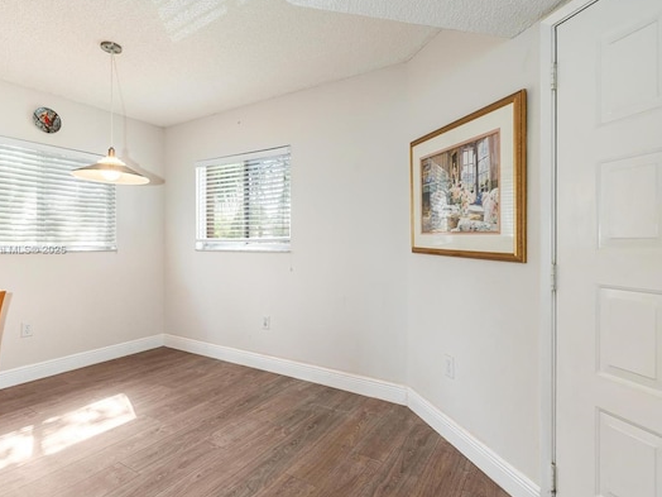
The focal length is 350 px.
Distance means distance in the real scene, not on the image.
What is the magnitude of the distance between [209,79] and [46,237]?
2194 mm

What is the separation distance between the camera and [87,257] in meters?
3.49

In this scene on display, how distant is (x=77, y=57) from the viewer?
8.32 feet

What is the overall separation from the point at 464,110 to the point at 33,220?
3781mm

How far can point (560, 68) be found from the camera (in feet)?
5.15

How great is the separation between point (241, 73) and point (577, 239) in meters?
2.69

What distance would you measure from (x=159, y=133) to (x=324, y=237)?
2.66m

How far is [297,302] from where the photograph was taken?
3.31m

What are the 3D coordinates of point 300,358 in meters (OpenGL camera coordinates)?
(-0.31, -1.05, -3.29)

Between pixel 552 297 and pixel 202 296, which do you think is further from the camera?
pixel 202 296

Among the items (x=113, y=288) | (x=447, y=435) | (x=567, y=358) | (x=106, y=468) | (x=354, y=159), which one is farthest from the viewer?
(x=113, y=288)

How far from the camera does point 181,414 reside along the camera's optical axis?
8.27 feet

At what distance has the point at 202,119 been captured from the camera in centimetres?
392

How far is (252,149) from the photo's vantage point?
355 cm

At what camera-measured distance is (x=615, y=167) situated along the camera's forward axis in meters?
1.35

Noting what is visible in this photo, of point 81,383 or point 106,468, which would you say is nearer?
point 106,468

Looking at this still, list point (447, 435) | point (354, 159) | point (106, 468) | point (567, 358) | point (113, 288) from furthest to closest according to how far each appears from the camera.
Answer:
point (113, 288) > point (354, 159) > point (447, 435) > point (106, 468) > point (567, 358)

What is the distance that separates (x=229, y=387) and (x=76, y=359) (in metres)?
1.73

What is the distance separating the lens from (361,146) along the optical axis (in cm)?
296

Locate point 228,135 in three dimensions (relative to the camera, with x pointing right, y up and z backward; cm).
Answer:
(-114, 123, -373)

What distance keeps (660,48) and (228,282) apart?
352cm

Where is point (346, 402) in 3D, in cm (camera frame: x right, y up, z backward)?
(12, -124, -280)

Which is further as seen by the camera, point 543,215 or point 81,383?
point 81,383
